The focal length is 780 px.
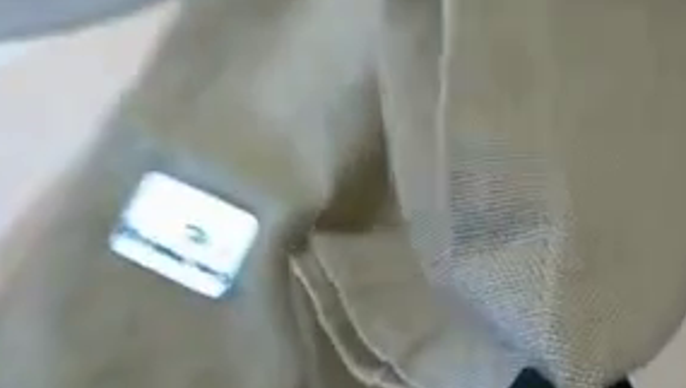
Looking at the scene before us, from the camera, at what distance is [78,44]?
0.355 metres

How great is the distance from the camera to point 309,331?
320 millimetres

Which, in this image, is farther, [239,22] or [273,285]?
[239,22]

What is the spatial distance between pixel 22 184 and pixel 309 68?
12.3cm

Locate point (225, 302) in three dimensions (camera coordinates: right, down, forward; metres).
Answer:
(-0.045, 0.044, 0.323)

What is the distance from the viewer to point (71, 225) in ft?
1.082

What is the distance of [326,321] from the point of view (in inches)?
12.31

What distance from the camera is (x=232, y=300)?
323 millimetres

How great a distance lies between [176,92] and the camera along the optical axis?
350mm

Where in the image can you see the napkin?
(513,140)

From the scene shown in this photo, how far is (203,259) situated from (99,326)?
0.045 m

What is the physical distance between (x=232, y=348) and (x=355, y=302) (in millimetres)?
51

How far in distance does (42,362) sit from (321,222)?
11.6cm

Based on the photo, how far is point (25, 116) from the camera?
344mm

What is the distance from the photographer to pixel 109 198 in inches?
13.14

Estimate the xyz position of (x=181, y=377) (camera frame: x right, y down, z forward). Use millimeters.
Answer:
(-61, 71, 313)

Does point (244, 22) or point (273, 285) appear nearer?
point (273, 285)
